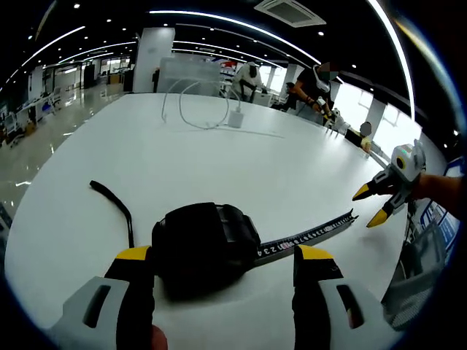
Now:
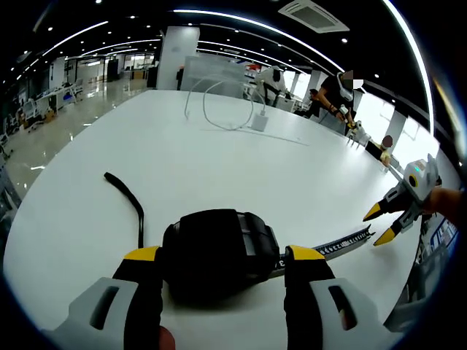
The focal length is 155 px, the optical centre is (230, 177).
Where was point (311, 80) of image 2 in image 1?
[288, 74]
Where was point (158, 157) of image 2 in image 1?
[140, 162]
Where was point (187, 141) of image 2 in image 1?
[166, 143]
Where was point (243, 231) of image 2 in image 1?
[222, 221]
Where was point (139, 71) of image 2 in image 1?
[115, 76]
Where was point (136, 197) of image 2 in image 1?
[123, 202]
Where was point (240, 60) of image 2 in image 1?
[215, 58]
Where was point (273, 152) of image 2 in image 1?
[250, 147]
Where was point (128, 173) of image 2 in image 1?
[113, 180]
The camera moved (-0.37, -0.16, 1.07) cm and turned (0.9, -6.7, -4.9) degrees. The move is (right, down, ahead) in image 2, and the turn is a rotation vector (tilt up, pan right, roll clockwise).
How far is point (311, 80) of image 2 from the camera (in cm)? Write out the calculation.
In image 1: (288, 74)
Lens distortion: too large to triangulate
Estimated depth ≈ 470.0 cm
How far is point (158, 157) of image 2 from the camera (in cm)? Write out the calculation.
In image 1: (140, 162)
Lens distortion: too large to triangulate
Estimated depth ≈ 26.5 cm
